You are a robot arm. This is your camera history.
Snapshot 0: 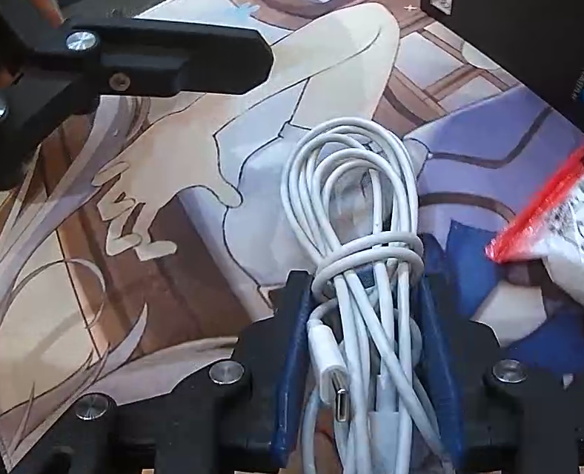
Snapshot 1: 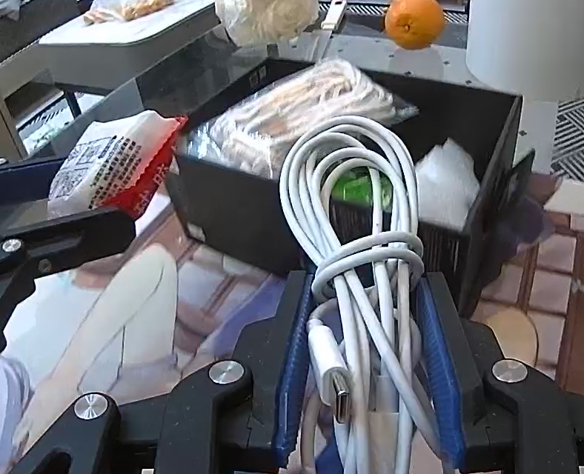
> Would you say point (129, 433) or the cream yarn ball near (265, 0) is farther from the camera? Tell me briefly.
The cream yarn ball near (265, 0) is the more distant one.
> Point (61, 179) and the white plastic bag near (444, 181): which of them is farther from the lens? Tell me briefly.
That would be the white plastic bag near (444, 181).
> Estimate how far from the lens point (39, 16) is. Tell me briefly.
About 1520 mm from the camera.
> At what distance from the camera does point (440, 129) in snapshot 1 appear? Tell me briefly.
That's 262 mm.
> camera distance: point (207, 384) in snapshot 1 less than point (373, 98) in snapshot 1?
Yes.
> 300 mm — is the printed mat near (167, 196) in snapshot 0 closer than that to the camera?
Yes.
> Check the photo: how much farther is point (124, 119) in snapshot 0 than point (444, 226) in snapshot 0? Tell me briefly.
Around 46 mm deeper.
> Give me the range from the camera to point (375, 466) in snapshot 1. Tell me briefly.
Somewhere near 95 mm.
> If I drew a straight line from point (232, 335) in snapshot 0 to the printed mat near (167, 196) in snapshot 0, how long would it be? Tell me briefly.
About 59 mm.
